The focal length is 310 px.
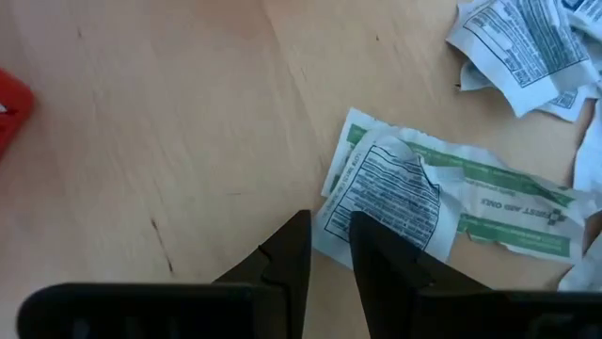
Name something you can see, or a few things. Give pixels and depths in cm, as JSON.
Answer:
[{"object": "green-marked packet", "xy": [510, 201], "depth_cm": 10.8}]

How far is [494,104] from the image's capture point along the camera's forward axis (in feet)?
0.379

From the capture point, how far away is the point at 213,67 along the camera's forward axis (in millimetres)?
116

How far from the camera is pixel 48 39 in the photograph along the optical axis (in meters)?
0.118

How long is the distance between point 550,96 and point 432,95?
38 millimetres

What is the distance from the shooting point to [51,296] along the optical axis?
0.035m

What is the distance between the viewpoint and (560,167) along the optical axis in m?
0.111

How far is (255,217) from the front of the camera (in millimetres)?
112

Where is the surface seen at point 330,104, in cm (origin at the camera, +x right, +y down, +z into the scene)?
(1.0, -2.6, 11.5)

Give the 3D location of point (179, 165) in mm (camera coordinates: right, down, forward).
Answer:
(-46, -3, 114)

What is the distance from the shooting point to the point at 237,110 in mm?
115

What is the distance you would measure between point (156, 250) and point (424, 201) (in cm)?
9.8

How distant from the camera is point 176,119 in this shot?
115 mm

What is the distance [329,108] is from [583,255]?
0.337 ft
